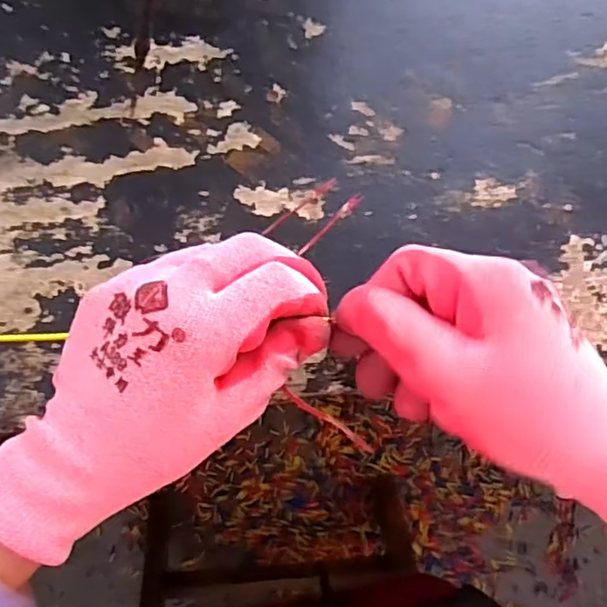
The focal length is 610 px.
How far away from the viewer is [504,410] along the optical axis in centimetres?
21.3

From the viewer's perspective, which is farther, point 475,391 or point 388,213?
point 388,213

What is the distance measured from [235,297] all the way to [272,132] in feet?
0.458

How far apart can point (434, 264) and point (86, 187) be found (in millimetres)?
186

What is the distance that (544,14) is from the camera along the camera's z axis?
345 mm

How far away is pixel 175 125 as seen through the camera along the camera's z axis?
1.071ft

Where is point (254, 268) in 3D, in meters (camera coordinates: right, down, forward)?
(-0.020, -0.012, 0.234)

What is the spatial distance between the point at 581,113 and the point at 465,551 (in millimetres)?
691

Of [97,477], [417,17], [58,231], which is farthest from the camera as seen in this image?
[417,17]

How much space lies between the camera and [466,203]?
0.328 m

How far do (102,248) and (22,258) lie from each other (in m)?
0.042

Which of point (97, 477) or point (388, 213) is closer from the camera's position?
point (97, 477)

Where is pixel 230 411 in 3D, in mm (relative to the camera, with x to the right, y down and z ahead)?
(-30, 43, 233)

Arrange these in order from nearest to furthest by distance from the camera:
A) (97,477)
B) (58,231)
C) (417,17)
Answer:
1. (97,477)
2. (58,231)
3. (417,17)

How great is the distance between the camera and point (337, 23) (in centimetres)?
34.2

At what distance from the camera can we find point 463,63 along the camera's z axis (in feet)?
1.118

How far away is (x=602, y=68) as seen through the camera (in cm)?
34.3

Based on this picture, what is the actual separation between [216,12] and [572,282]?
236mm

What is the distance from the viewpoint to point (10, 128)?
32.0 cm

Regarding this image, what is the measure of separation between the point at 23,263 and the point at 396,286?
0.633ft

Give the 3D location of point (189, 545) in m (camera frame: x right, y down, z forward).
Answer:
(-0.163, 0.344, 0.821)

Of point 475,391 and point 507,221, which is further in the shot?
point 507,221

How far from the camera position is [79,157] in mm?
320
